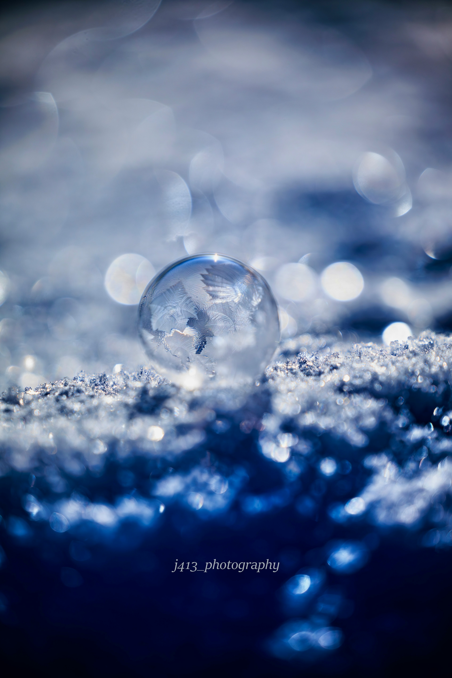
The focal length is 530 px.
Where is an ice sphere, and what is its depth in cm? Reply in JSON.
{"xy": [209, 321], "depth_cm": 12.6}
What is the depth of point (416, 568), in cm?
11.5
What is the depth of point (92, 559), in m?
0.116
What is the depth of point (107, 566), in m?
0.116
